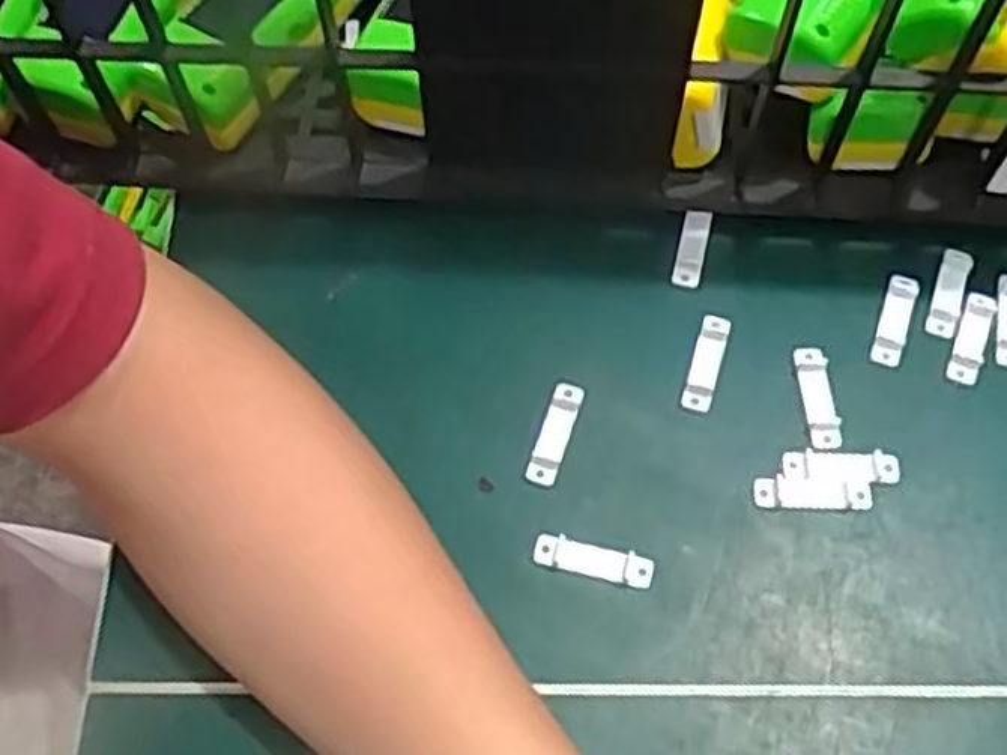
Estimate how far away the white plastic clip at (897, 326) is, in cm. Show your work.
Endpoints: (906, 276), (883, 366)
True span ≈ 3.3 cm
Apparent span = √((906 - 883)² + (366 - 276)²) = 93 px
Focal length ≈ 1050 px
Depth = focal length × true span / apparent span = 1050 × 3.3 / 93 = 37.3 cm
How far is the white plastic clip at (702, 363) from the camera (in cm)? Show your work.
Endpoints: (718, 316), (693, 411)
True span ≈ 3.4 cm
Apparent span = √((718 - 693)² + (411 - 316)²) = 98 px
Depth = focal length × true span / apparent span = 1050 × 3.4 / 98 = 36.4 cm
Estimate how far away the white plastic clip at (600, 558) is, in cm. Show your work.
Endpoints: (534, 546), (653, 575)
True span ≈ 3.8 cm
Apparent span = √((653 - 534)² + (575 - 546)²) = 122 px
Depth = focal length × true span / apparent span = 1050 × 3.8 / 122 = 32.7 cm
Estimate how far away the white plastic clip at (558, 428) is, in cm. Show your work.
Endpoints: (572, 384), (536, 484)
True span ≈ 3.5 cm
Apparent span = √((572 - 536)² + (484 - 384)²) = 106 px
Depth = focal length × true span / apparent span = 1050 × 3.5 / 106 = 34.7 cm
